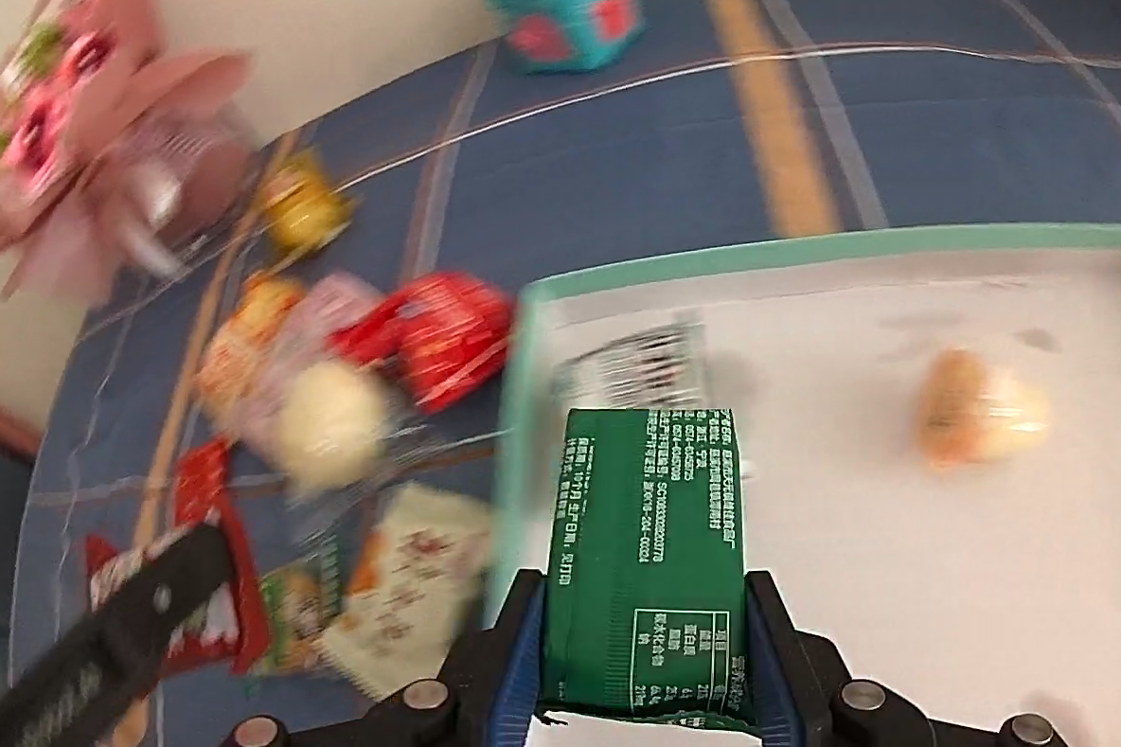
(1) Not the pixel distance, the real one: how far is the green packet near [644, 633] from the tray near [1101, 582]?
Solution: Somewhere around 17.4cm.
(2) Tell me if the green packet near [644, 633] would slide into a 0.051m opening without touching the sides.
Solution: yes
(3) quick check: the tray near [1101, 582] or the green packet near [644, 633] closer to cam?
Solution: I'd say the green packet.
